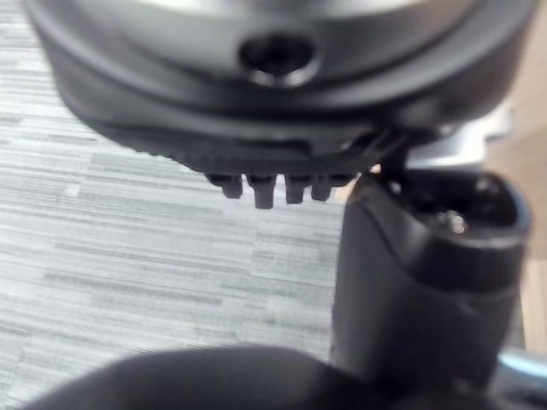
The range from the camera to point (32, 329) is fifty-four centimetres.
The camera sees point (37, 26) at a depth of five centimetres.
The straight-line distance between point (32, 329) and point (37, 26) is seventy-five centimetres.
